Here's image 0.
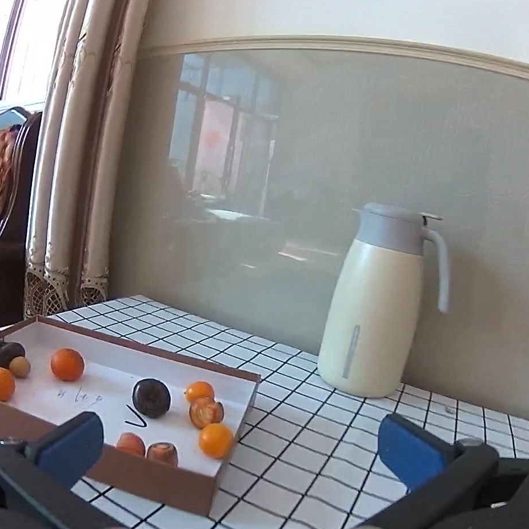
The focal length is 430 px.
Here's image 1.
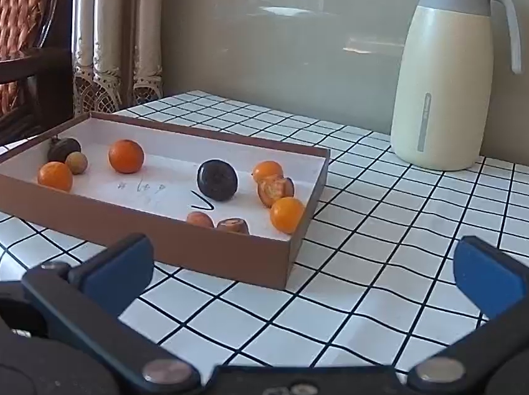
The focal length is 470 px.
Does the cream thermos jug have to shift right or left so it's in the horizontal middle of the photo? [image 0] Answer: left
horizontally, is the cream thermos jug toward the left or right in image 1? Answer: right
